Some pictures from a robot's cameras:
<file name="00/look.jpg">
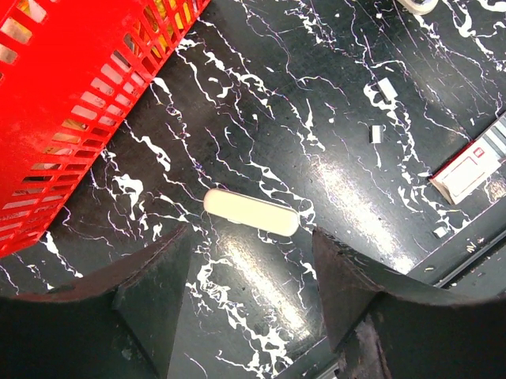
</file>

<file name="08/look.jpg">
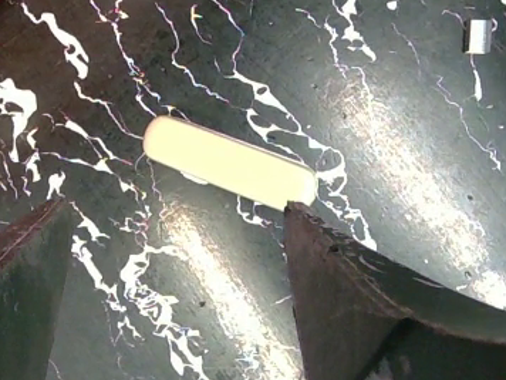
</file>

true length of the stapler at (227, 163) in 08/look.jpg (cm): 10.5
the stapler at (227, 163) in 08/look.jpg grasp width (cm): 2.9
